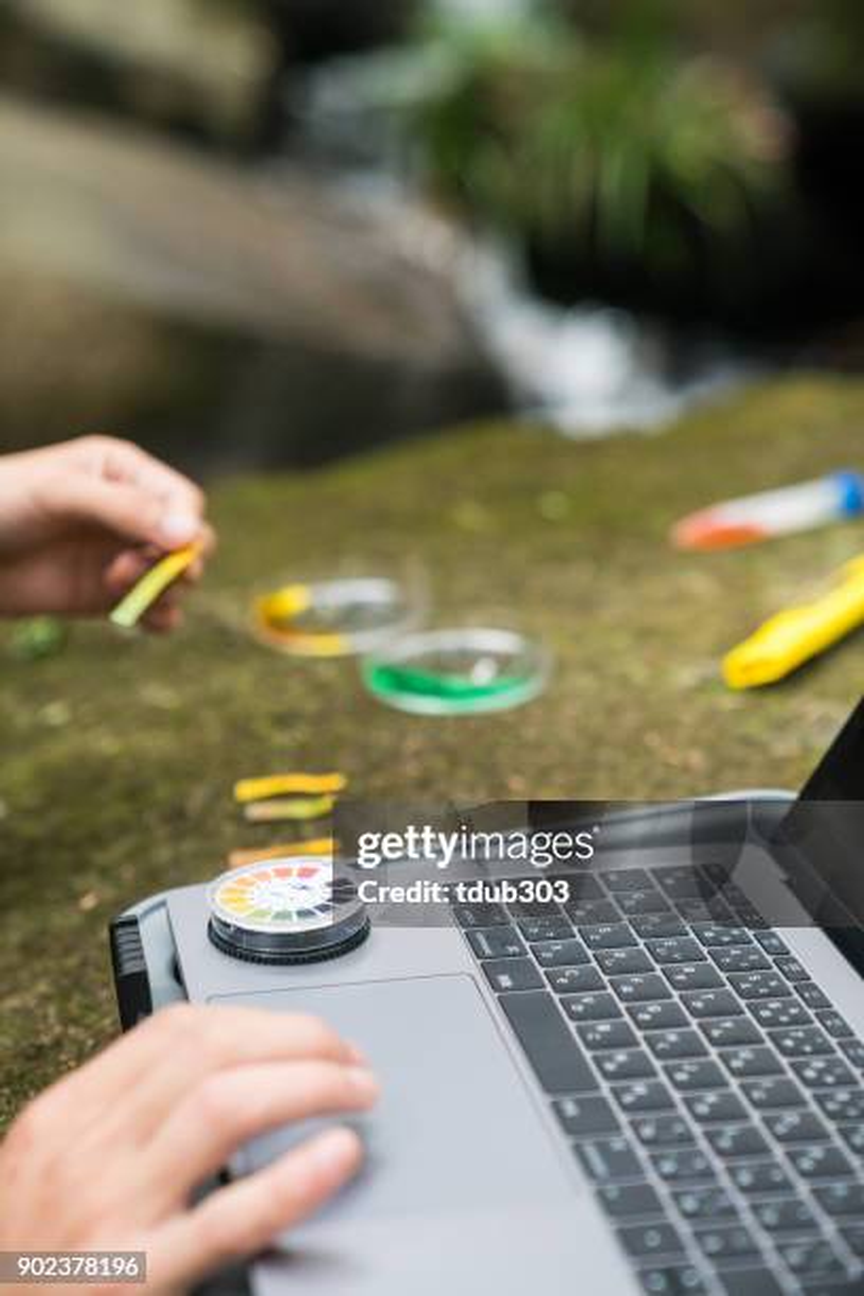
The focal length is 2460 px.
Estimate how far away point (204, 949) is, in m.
0.798
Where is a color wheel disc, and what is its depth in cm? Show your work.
Position in the image: (286, 911)
Opposite edges: (210, 911), (365, 911)
Size in the image = 365 - 210 = 155 px
True size ≈ 5.0 cm
Depth = focal length · true size / size in the image = 2460 · 5.0 / 155 = 79.4 cm
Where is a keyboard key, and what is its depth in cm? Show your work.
Position in the image: (549, 1042)
Opposite edges: (517, 994), (581, 1091)
Size in the image = √((581 - 517)² + (1091 - 994)²) = 116 px
True size ≈ 3.6 cm
Depth = focal length · true size / size in the image = 2460 · 3.6 / 116 = 76.3 cm
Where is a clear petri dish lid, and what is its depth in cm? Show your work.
Position in the image: (458, 672)
Opposite edges: (363, 676), (549, 668)
Size in the image = √((549 - 363)² + (676 - 668)²) = 186 px
True size ≈ 8.7 cm
Depth = focal length · true size / size in the image = 2460 · 8.7 / 186 = 115.1 cm
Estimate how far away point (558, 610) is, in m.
1.234
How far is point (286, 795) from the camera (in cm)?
103.7
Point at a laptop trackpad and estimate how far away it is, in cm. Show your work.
Position in the image: (430, 1108)
Opposite edges: (333, 990), (549, 1218)
Size in the image = √((549 - 333)² + (1218 - 990)²) = 314 px
True size ≈ 9.3 cm
Depth = focal length · true size / size in the image = 2460 · 9.3 / 314 = 72.9 cm
